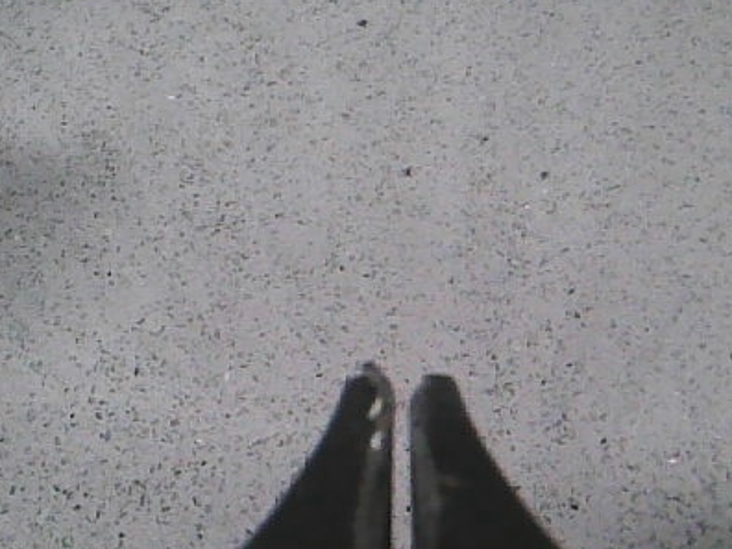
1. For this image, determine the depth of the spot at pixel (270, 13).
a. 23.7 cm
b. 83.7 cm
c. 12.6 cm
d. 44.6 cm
d.
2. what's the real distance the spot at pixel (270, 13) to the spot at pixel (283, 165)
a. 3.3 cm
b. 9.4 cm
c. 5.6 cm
b.
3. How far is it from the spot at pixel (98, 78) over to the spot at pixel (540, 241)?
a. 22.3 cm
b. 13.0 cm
a.
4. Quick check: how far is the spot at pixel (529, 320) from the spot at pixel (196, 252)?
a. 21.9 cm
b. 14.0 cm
b.
